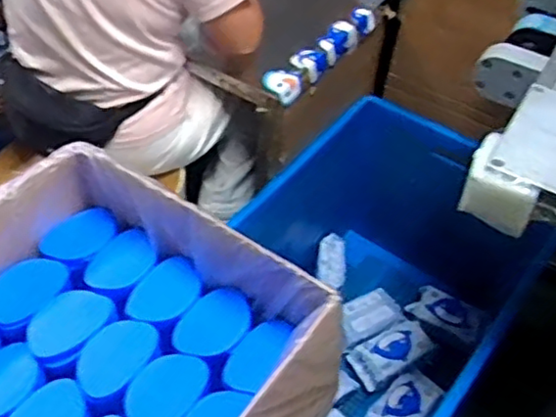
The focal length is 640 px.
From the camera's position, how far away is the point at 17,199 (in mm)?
710

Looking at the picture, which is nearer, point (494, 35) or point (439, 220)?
point (494, 35)

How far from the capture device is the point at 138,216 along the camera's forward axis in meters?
0.752

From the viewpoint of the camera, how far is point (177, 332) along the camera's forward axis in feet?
2.286

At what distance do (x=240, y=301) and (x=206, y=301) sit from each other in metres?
0.040

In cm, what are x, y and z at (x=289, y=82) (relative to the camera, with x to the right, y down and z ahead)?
(2.1, -23.7, 120.5)

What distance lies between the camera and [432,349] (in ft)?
4.985

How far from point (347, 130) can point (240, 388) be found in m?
1.014

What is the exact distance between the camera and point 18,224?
0.726 meters

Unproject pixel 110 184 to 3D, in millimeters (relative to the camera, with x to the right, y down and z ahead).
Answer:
(-199, -28, 754)

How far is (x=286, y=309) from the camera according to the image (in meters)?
0.676

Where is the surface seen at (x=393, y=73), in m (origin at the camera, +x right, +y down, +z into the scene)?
(0.261, -0.306, 1.462)

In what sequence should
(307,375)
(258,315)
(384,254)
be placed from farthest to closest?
(384,254)
(258,315)
(307,375)

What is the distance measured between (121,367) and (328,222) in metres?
1.163

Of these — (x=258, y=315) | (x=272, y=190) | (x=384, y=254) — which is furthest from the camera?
(x=384, y=254)

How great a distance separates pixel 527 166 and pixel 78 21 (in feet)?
2.375

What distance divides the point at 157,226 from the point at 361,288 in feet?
3.803

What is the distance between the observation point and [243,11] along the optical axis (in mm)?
1118

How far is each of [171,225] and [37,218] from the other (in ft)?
0.541

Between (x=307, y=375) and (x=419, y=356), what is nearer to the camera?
(x=307, y=375)

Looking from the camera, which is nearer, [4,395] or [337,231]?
[4,395]

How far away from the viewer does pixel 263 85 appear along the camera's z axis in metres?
1.204

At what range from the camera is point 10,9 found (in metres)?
1.096
